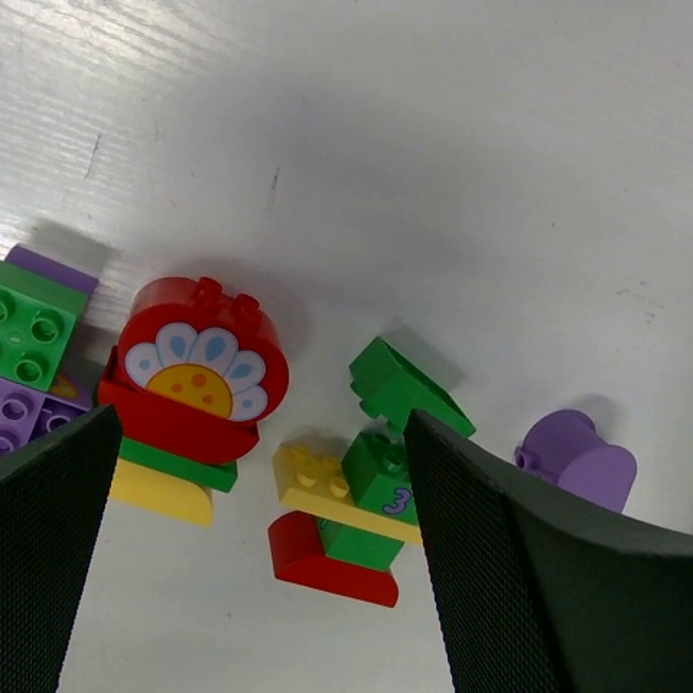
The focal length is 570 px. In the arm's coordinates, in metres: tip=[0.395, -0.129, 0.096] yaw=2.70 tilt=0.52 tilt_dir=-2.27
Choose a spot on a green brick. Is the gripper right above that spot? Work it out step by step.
Green brick: pixel (22, 316)
Going straight down, the gripper lands at: (244, 341)
Error right in the picture ≈ -0.071 m
Error up in the picture ≈ 0.014 m
Picture right, in the arm's axes = (cos(yaw), sin(yaw)) = (cos(2.70), sin(2.70)) = (-0.904, 0.427)
Picture up, in the arm's axes = (-sin(yaw), cos(yaw)) = (-0.427, -0.904)
Move = error right * picture right + error up * picture up = -0.071 * (-0.904, 0.427) + 0.014 * (-0.427, -0.904) = (0.058, -0.043) m
New position = tip + move = (0.395, -0.129) + (0.058, -0.043) = (0.453, -0.172) m
Distance to move = sqrt(0.058^2 + (-0.043)^2) = 0.072 m
Lined up (within 0.02 m)? 0.072 >= 0.02, so no
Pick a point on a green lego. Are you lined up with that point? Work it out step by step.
Green lego: pixel (350, 545)
Going straight down, the gripper lands at: (244, 341)
Error right in the picture ≈ 0.046 m
Error up in the picture ≈ -0.100 m
Picture right, in the arm's axes = (cos(yaw), sin(yaw)) = (cos(2.70), sin(2.70)) = (-0.904, 0.427)
Picture up, in the arm's axes = (-sin(yaw), cos(yaw)) = (-0.427, -0.904)
Move = error right * picture right + error up * picture up = 0.046 * (-0.904, 0.427) + (-0.100) * (-0.427, -0.904) = (0.001, 0.110) m
New position = tip + move = (0.395, -0.129) + (0.001, 0.110) = (0.396, -0.019) m
Distance to move = sqrt(0.001^2 + 0.110^2) = 0.110 m
Lined up (within 0.02 m)? 0.110 >= 0.02, so no
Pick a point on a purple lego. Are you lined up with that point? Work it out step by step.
Purple lego: pixel (562, 451)
Going straight down, the gripper lands at: (244, 341)
Error right in the picture ≈ 0.144 m
Error up in the picture ≈ -0.063 m
Picture right, in the arm's axes = (cos(yaw), sin(yaw)) = (cos(2.70), sin(2.70)) = (-0.904, 0.427)
Picture up, in the arm's axes = (-sin(yaw), cos(yaw)) = (-0.427, -0.904)
Move = error right * picture right + error up * picture up = 0.144 * (-0.904, 0.427) + (-0.063) * (-0.427, -0.904) = (-0.103, 0.118) m
New position = tip + move = (0.395, -0.129) + (-0.103, 0.118) = (0.292, -0.011) m
Distance to move = sqrt((-0.103)^2 + 0.118^2) = 0.157 m
Lined up (within 0.02 m)? 0.157 >= 0.02, so no
